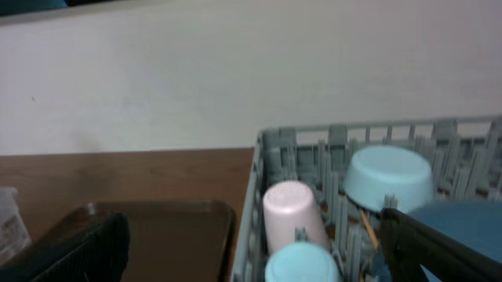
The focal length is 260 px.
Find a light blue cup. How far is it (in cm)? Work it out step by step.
Position in the image: (302, 262)
Opposite edges: (268, 262), (334, 262)
Size in pixels = 334 − 268 = 66 px
Real size ≈ 5.2 cm
Depth = focal length × real size / size in pixels = 260 × 5.2 / 66 = 20.5 cm
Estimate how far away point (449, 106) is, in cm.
53.9
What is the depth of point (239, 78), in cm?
59.0
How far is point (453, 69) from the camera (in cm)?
51.1
